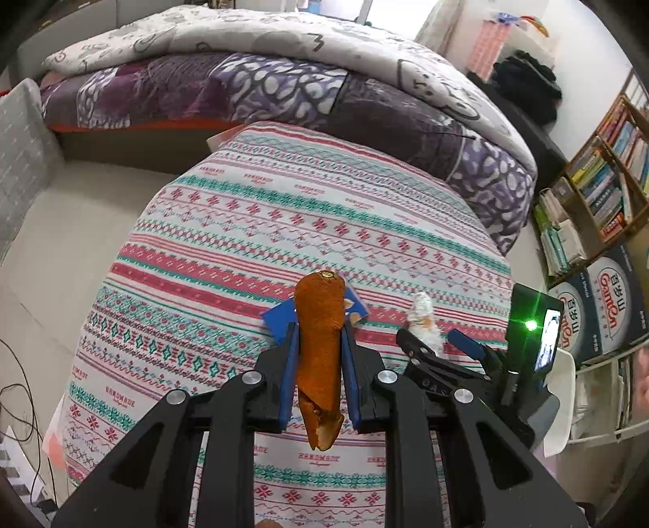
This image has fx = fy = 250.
the surface at 514,294 depth estimate - 13 centimetres
the wad at 422,321 range from camera - 25 centimetres
the surface at 518,217 distance from lens - 43 centimetres
camera depth of the patterned tablecloth at 243,228 - 29 centimetres
